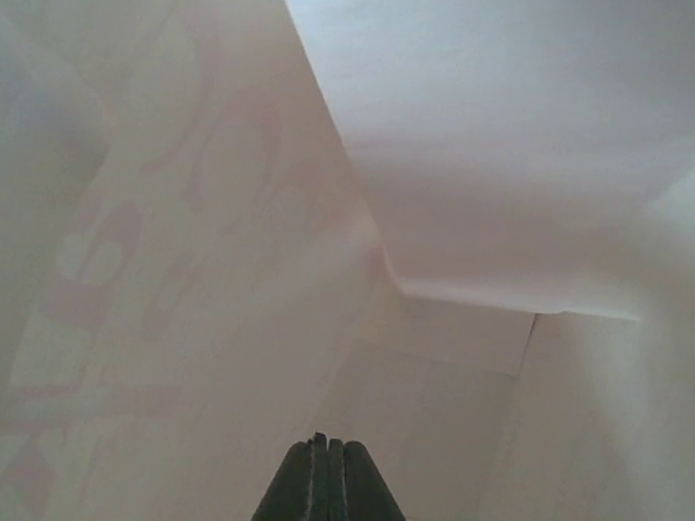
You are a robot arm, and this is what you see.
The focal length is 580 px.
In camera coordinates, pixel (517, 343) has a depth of 18.3 cm.
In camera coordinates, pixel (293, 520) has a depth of 6.6 cm.
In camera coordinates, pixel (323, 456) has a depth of 8.4 cm.
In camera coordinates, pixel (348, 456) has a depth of 8.4 cm.
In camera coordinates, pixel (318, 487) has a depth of 7.5 cm.
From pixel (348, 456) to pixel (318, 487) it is 1.0 cm.
